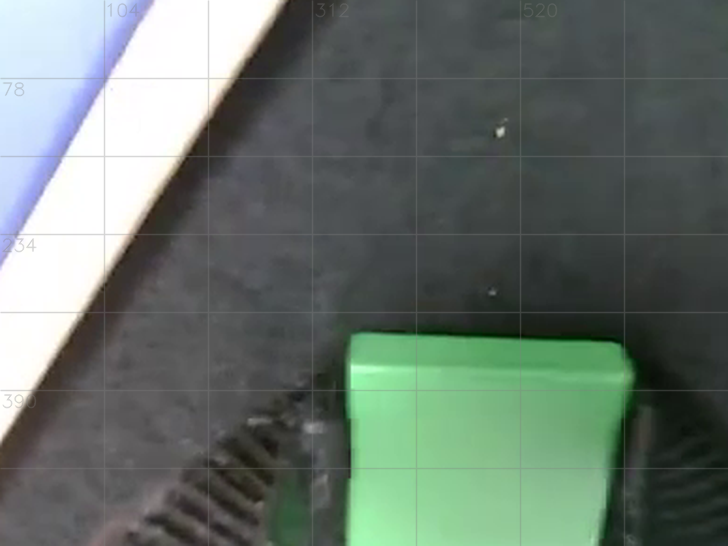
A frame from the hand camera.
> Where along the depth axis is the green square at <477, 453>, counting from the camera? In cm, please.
Approx. 11.1 cm
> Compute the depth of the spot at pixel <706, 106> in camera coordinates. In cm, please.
Approx. 9.6 cm
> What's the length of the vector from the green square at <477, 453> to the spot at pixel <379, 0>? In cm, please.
Approx. 5.8 cm
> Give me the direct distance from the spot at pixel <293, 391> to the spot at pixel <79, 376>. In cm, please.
Approx. 3.0 cm
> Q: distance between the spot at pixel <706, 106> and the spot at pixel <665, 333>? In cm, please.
Approx. 3.0 cm
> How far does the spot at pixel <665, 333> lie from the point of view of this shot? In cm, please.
Approx. 11.0 cm
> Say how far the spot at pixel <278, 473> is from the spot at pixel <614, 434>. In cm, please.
Approx. 4.3 cm
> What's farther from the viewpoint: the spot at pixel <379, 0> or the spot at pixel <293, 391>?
The spot at pixel <293, 391>
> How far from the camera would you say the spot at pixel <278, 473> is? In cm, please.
Approx. 10.4 cm
